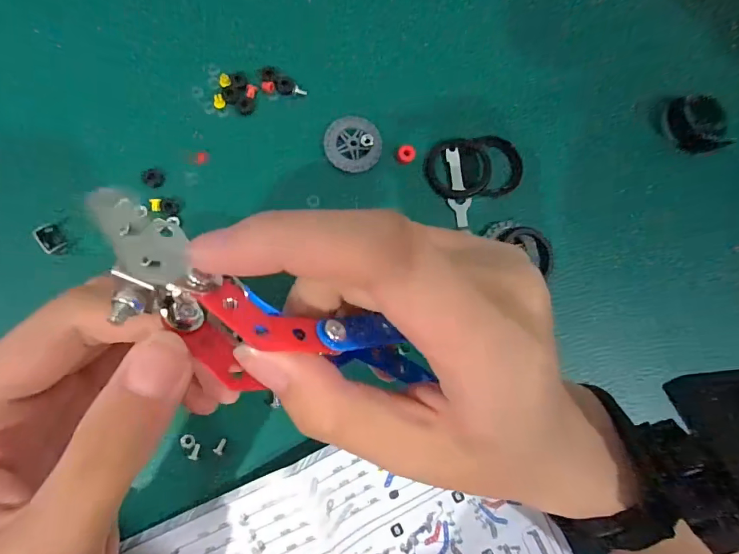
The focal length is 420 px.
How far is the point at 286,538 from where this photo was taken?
0.21 m

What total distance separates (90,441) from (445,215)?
0.679 feet

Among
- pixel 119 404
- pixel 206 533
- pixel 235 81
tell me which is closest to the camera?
pixel 119 404

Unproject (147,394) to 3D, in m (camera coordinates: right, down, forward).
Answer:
(-0.052, 0.027, 0.096)

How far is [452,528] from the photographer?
22.9 cm

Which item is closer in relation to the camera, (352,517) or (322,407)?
(322,407)

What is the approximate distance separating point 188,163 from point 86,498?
0.19 m

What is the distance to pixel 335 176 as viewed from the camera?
0.25m

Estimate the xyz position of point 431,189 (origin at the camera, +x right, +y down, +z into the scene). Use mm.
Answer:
(37, -53, 255)

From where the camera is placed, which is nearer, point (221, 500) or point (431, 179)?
point (221, 500)

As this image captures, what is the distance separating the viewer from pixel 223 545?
20.8 cm

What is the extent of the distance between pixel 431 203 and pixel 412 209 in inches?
0.47

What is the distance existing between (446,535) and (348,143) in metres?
0.22

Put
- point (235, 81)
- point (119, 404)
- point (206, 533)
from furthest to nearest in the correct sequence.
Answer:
point (235, 81) > point (206, 533) > point (119, 404)

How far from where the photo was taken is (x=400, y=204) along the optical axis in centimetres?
25.1

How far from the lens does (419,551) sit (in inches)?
8.88

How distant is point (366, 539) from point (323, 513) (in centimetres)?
2.8

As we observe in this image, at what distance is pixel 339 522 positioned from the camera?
0.22 meters

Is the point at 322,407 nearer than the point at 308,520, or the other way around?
the point at 322,407

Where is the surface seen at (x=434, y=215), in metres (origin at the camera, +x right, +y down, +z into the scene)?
(0.038, -0.037, 0.253)

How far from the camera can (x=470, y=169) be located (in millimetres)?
258

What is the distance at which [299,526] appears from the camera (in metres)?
0.21
